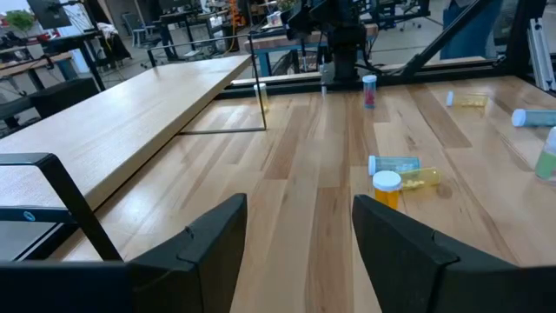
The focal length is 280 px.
Looking at the image, how far left or right of the fingertips is the yellow bottle seen at (387, 179)? Answer in a sentence.
Answer: For the fingers to line up with the yellow bottle seen at (387, 179), the hand should shift 9.3 centimeters right.
What is the remaining forward travel for the fingers to reach the yellow bottle seen at (387, 179)? Answer in a sentence.
Answer: The remaining forward travel before the fingers are even with the yellow bottle seen at (387, 179) is 15.3 centimeters.
